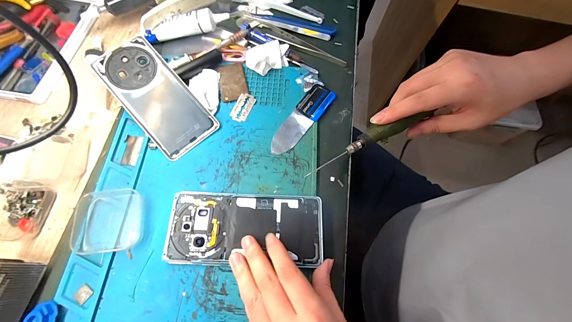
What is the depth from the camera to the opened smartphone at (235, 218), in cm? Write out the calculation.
Edges: (167, 228), (322, 234)
True size across the line of sight ≈ 16.6 cm
Apparent size = √((322 − 167)² + (234 − 228)²) = 155 px
Focal length ≈ 250 px
Distance from the camera = focal length × true size / apparent size = 250 × 16.6 / 155 = 26.8 cm
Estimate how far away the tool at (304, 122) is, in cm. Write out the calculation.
Edges: (326, 89), (273, 154)
True size across the line of sight ≈ 11.1 cm
Apparent size = √((326 − 273)² + (154 − 89)²) = 84 px
Distance from the camera = focal length × true size / apparent size = 250 × 11.1 / 84 = 33.0 cm
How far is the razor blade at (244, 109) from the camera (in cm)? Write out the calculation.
Edges: (250, 94), (235, 120)
True size across the line of sight ≈ 4.0 cm
Apparent size = √((250 − 235)² + (120 − 94)²) = 30 px
Distance from the camera = focal length × true size / apparent size = 250 × 4.0 / 30 = 33.3 cm
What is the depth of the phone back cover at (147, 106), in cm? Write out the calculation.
Edges: (113, 49), (197, 145)
True size across the line of sight ≈ 15.9 cm
Apparent size = √((197 − 113)² + (145 − 49)²) = 128 px
Distance from the camera = focal length × true size / apparent size = 250 × 15.9 / 128 = 31.1 cm
